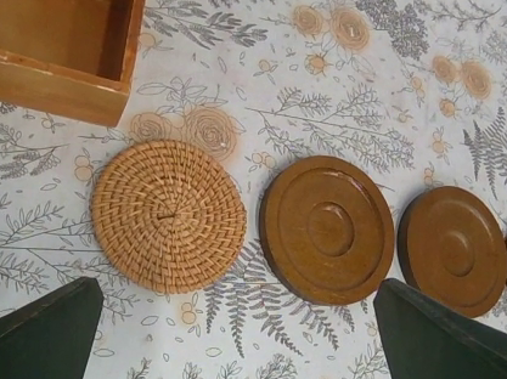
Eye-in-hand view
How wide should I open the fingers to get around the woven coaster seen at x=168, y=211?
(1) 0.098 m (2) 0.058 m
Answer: (1)
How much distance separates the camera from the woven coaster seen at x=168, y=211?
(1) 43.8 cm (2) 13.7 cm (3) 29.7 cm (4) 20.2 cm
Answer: (3)
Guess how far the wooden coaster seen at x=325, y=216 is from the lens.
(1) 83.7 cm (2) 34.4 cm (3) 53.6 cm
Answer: (2)
